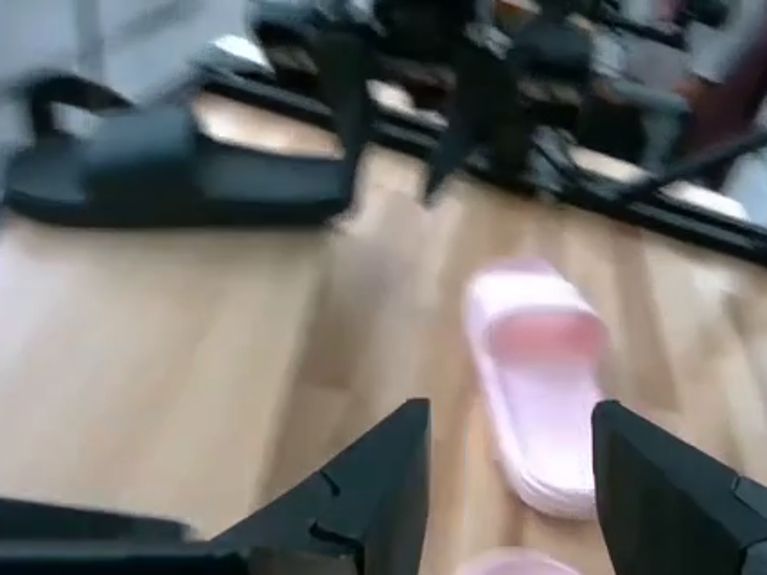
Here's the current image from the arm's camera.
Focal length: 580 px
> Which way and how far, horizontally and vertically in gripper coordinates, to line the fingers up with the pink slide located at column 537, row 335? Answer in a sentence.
In the gripper's own frame, pointing the fingers straight at the pink slide located at column 537, row 335 calls for a shift of 1.7 inches right and 4.0 inches down.
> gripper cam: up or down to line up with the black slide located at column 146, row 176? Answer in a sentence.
To face the black slide located at column 146, row 176 head-on, the arm should shift in its camera frame up.
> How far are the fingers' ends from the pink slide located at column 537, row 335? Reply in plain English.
Distance from the fingertips to the pink slide located at column 537, row 335: 13.5 inches.
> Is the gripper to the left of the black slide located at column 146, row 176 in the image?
no
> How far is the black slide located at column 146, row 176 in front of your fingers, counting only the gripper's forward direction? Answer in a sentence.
Moving straight along its axis, the tool tip reaches the level of the black slide located at column 146, row 176 after 12.0 inches.
